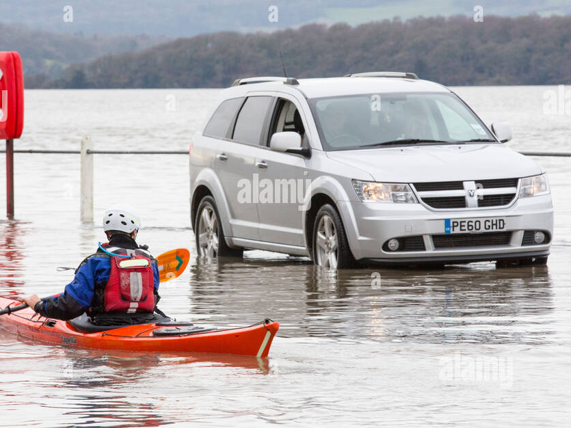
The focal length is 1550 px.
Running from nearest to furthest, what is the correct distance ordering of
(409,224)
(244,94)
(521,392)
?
(521,392) → (409,224) → (244,94)

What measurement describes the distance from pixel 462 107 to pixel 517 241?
1.77 m

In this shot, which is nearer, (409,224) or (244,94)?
(409,224)

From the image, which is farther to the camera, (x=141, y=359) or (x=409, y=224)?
(x=409, y=224)

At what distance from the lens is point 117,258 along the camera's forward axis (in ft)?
32.1

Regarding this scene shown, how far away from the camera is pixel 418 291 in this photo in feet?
43.6

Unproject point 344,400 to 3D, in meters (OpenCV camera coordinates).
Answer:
(0.31, 0.97, 8.07)

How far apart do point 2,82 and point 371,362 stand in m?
14.4

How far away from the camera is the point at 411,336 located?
414 inches

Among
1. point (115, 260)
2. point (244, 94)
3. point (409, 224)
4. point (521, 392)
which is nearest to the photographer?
point (521, 392)

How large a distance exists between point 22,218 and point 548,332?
15.2 m

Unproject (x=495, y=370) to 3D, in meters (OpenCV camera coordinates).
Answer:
(1.22, 0.90, 8.99)

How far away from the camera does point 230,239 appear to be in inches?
646

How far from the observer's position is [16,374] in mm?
9264

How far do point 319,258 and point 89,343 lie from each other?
522cm

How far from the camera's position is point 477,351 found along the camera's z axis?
384 inches

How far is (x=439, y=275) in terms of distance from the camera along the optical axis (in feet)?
47.8

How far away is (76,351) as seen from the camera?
10102mm

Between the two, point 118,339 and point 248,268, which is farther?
point 248,268

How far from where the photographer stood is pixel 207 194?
1687cm

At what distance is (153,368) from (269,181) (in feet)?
21.1

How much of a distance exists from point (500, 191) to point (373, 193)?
1.18 metres

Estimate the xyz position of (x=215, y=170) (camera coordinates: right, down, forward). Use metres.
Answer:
(-0.74, -0.46, 16.55)
